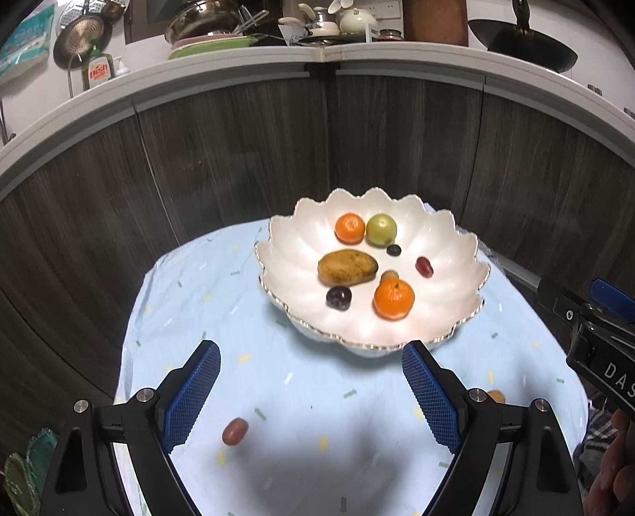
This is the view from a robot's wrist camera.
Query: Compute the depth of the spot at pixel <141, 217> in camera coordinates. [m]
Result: Maybe 0.390 metres.
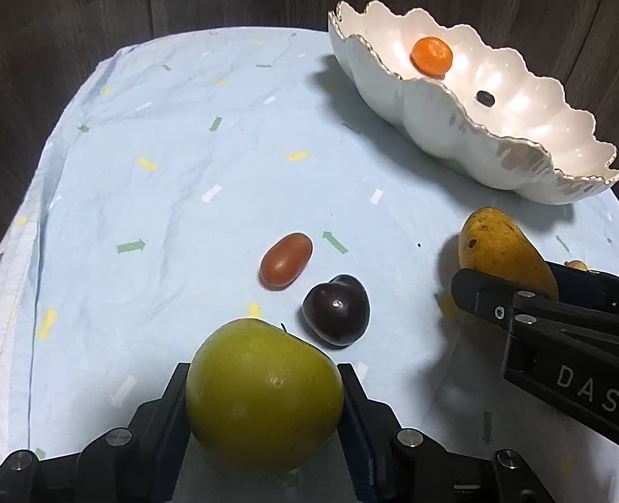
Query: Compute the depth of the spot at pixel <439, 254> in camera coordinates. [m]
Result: Maybe 0.189 metres.
